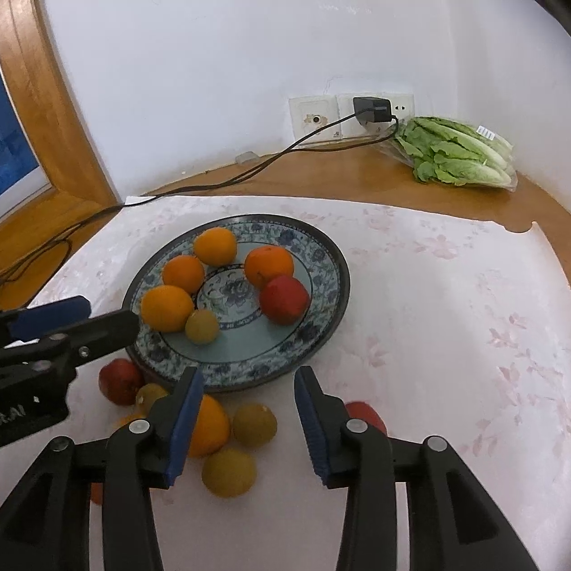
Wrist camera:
If you cropped rows off the top of the photo one at a time, which of the orange located at [165, 307] or the yellow-brown round fruit located at [230, 470] would disappear first? -> the orange
In a depth visualization where nearer surfaces are drawn brighter, which would appear darker, the red fruit located at [283, 299] or the yellow-brown round fruit located at [230, 470]? -> the red fruit
Seen from the camera, which direction should I sweep my arm to get from the red fruit located at [283, 299] over to the orange located at [165, 307]: left or right? -> left
